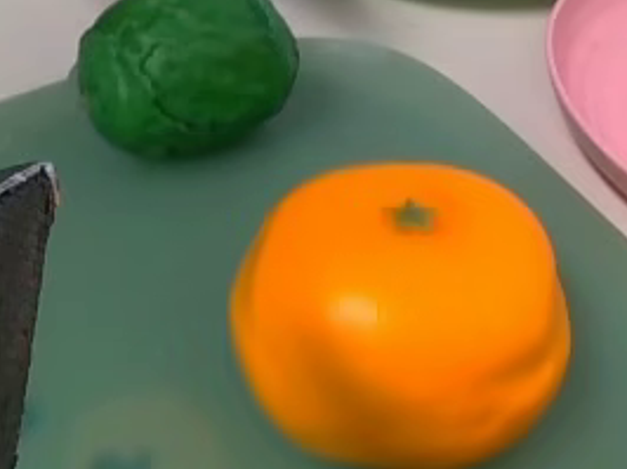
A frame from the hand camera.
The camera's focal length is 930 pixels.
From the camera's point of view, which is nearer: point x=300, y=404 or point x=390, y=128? point x=300, y=404
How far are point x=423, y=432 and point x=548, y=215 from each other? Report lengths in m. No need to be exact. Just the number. 0.11
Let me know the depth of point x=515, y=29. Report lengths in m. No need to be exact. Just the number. 0.37
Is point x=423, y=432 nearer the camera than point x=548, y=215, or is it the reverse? point x=423, y=432
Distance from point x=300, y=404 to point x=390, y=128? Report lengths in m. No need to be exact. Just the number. 0.14
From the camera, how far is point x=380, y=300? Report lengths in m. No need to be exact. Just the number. 0.20
